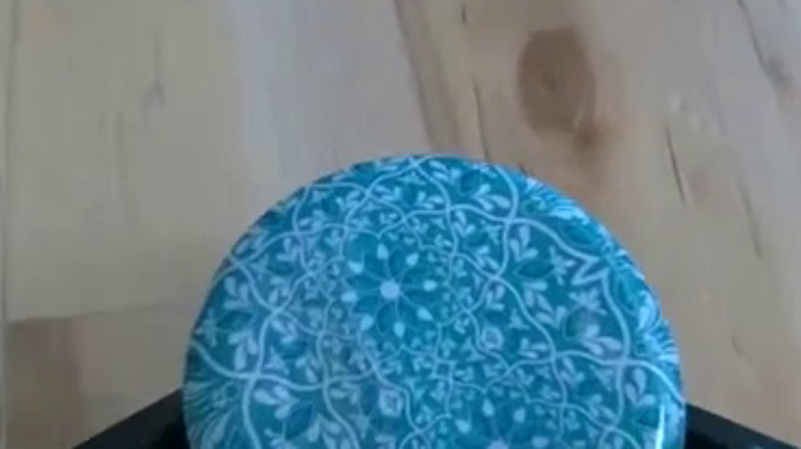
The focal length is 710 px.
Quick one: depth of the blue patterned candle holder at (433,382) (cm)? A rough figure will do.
8 centimetres
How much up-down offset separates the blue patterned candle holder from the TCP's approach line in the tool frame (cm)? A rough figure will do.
up by 2 centimetres
